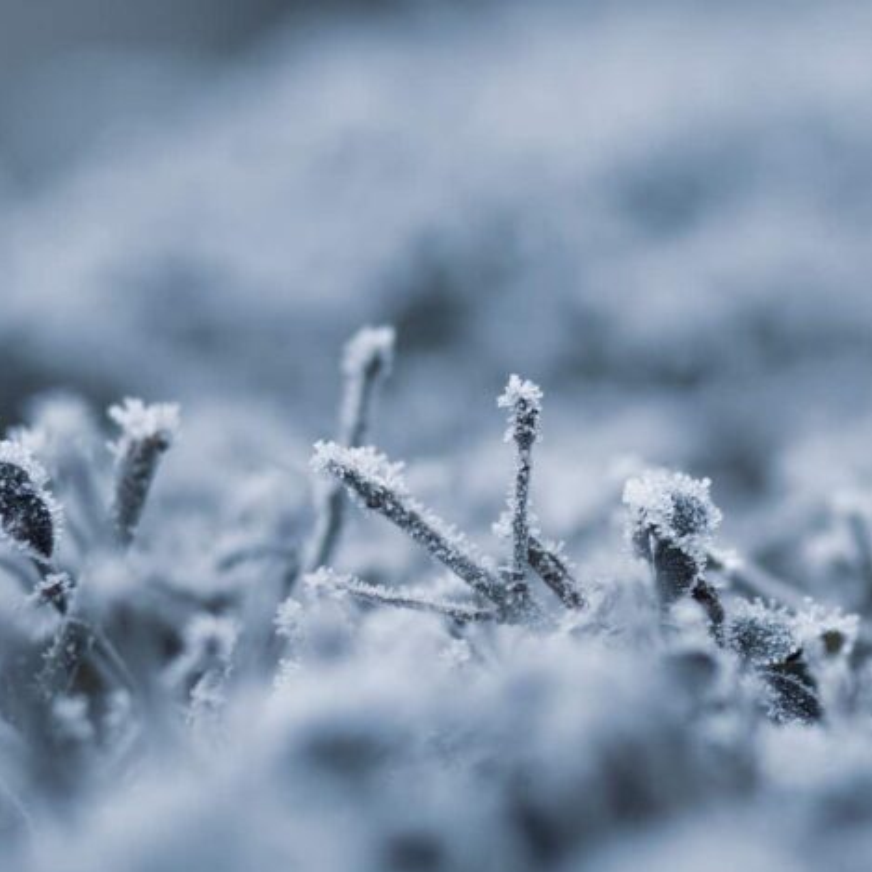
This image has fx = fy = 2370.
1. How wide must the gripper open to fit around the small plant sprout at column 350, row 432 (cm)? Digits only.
0.3
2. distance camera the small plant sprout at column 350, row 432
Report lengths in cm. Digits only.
20.7
